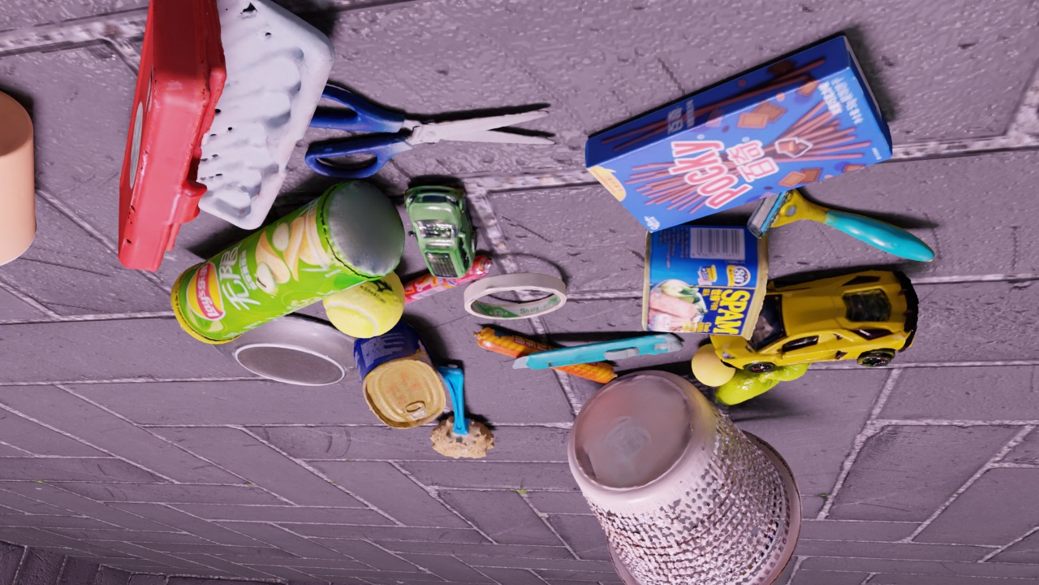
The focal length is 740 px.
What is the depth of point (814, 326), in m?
0.561
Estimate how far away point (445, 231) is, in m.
0.525
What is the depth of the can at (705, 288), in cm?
55.5
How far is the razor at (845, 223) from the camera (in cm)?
50.3
